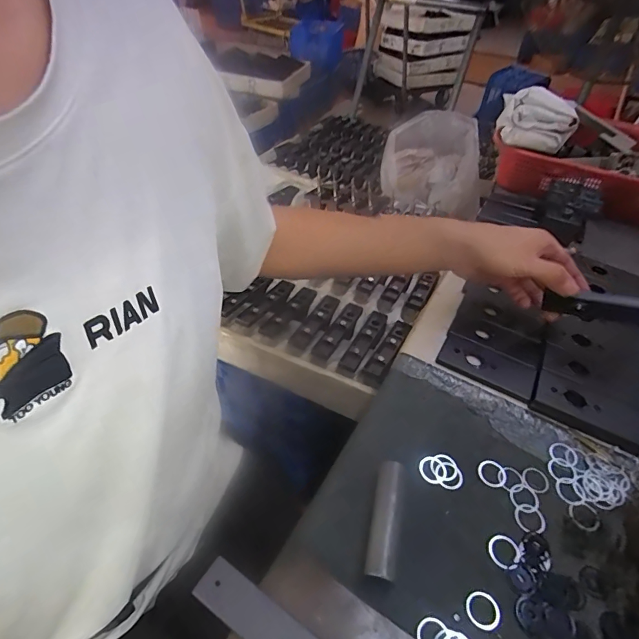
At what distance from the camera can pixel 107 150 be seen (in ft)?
0.759

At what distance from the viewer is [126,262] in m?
0.256

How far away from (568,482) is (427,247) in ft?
0.909

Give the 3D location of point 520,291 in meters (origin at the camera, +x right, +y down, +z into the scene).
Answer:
(0.252, -0.035, 0.513)

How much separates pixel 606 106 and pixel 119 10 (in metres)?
2.582

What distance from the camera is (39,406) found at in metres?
0.229

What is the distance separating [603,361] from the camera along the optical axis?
0.470m

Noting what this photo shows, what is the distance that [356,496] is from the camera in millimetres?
364

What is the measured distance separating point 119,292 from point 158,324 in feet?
0.135

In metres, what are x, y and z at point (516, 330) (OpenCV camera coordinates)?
(0.250, 0.014, 0.520)

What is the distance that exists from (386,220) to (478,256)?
0.113 meters

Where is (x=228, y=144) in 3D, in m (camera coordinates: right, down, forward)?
(-0.078, -0.150, 0.349)

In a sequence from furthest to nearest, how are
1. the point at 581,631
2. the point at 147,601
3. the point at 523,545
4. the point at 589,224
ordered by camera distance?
the point at 589,224
the point at 147,601
the point at 523,545
the point at 581,631

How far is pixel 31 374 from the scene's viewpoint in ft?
0.722

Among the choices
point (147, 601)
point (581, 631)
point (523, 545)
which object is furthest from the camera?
point (147, 601)

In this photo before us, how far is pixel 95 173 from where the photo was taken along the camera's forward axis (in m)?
0.227

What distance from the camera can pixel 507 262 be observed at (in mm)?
443

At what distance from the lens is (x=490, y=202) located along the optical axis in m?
0.751

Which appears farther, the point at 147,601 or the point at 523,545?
the point at 147,601

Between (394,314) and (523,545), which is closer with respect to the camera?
(523,545)

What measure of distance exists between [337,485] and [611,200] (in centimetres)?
70.7

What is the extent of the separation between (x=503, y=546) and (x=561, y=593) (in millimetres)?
49
